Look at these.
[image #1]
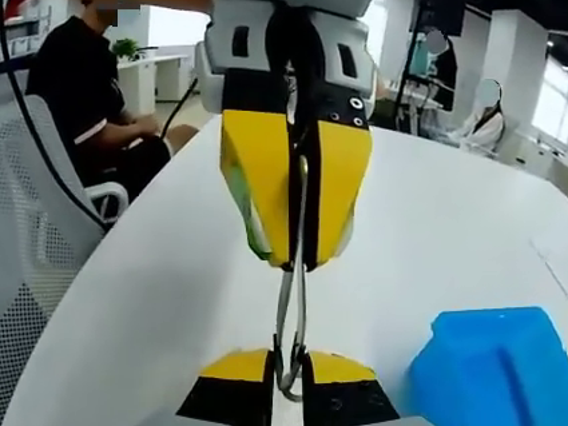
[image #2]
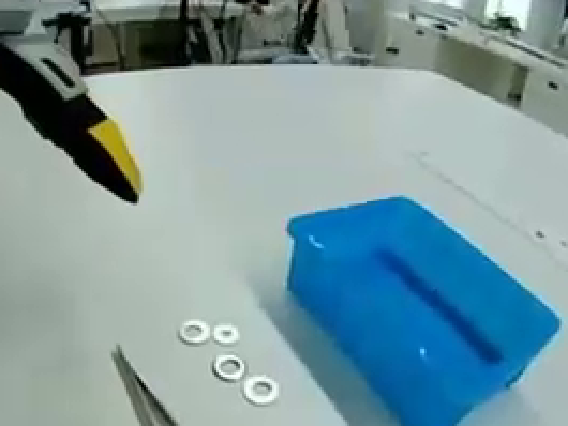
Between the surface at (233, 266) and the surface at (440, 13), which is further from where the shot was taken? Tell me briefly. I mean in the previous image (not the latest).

The surface at (440, 13), I'd say.

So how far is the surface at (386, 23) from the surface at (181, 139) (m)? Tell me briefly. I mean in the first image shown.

Roughly 3.91 m in a straight line.

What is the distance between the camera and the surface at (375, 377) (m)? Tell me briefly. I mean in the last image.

Looks like 0.25 m.

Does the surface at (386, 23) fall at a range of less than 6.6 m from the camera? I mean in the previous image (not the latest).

Yep

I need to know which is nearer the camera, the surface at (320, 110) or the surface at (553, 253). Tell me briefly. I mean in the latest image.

the surface at (553, 253)

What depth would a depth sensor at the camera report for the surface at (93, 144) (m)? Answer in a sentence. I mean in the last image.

The surface at (93, 144) sits about 0.23 m away.

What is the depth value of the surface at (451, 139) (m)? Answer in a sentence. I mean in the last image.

The depth is 0.70 m.

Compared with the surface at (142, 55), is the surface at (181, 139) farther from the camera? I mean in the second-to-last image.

Nope

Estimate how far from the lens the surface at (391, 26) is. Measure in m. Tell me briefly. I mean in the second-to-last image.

3.24 m, roughly.

